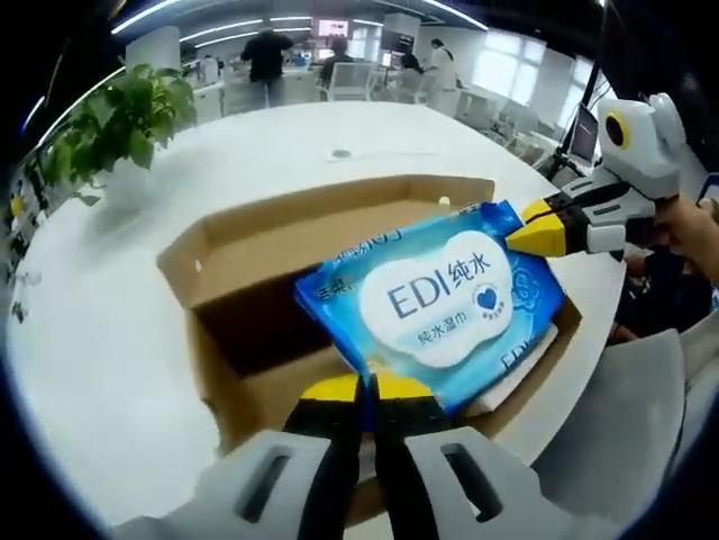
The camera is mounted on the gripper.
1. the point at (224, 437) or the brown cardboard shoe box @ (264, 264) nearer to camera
Closer: the point at (224, 437)
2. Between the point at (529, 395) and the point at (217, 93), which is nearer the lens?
Closer: the point at (529, 395)
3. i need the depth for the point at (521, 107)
I'd say 2.952 m.
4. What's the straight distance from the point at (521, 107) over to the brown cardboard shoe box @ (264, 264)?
About 5.023 m.
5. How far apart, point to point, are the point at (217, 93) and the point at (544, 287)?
The distance is about 3.142 m.
